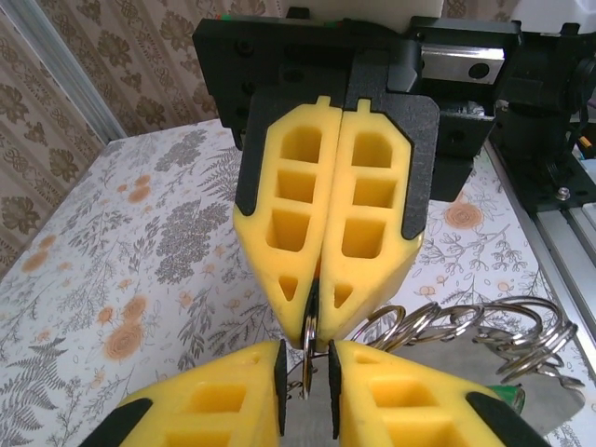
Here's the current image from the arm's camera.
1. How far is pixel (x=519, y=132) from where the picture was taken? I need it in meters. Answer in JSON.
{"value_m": 0.400}
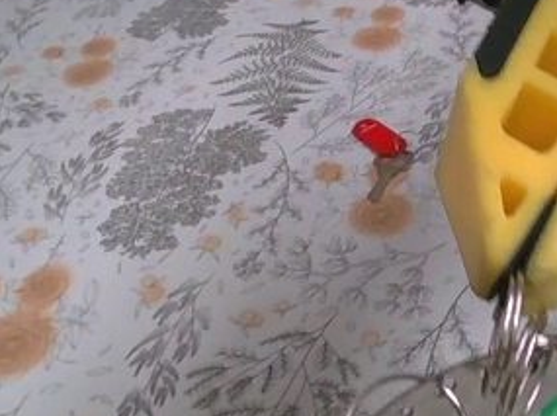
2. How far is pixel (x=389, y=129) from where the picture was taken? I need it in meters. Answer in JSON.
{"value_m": 0.523}
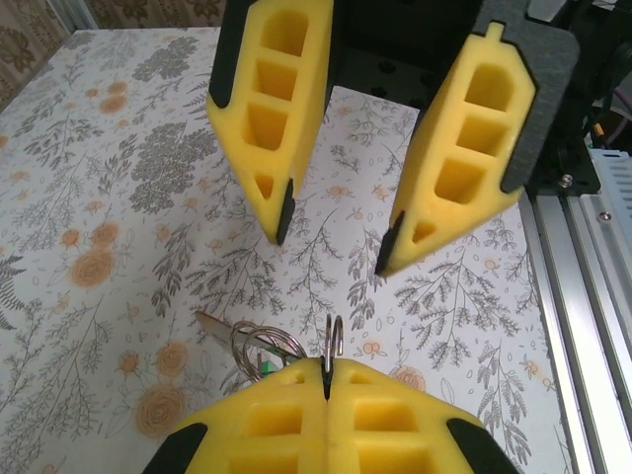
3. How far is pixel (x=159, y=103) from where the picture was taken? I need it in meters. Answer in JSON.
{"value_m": 0.545}
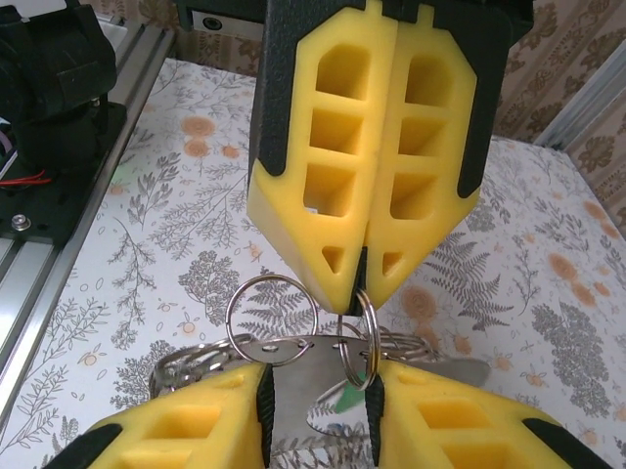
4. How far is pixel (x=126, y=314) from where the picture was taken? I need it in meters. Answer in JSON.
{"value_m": 0.305}
